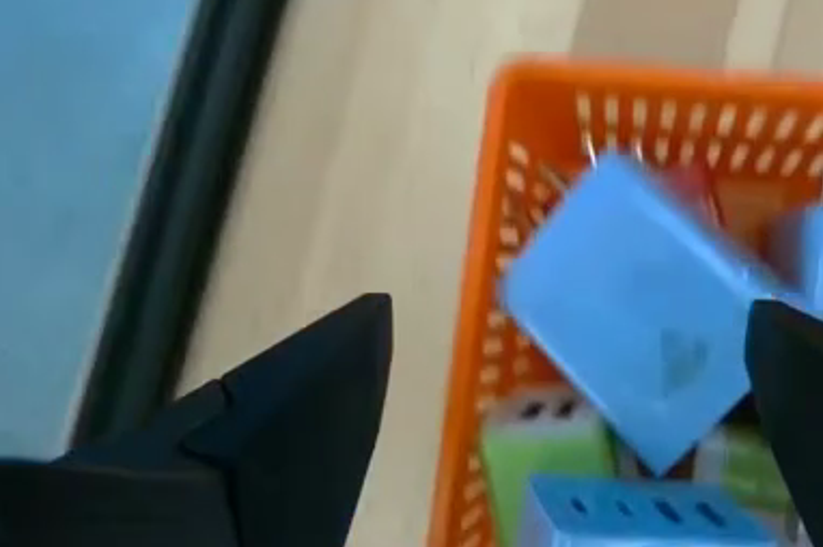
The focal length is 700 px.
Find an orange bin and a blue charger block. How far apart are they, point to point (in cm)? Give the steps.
Orange bin: at (761, 130), depth ≈ 17.1 cm
Blue charger block: at (621, 533), depth ≈ 12.7 cm
Gap across the image ≈ 8.9 cm
Depth gap = 17.1 - 12.7 = 4.4 cm
Total distance = sqrt(gap across the image^2 + depth gap^2) = sqrt(8.9^2 + 4.4^2) = 9.9 cm
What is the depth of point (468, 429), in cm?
16.2
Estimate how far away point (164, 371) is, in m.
0.23
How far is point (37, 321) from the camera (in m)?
1.21
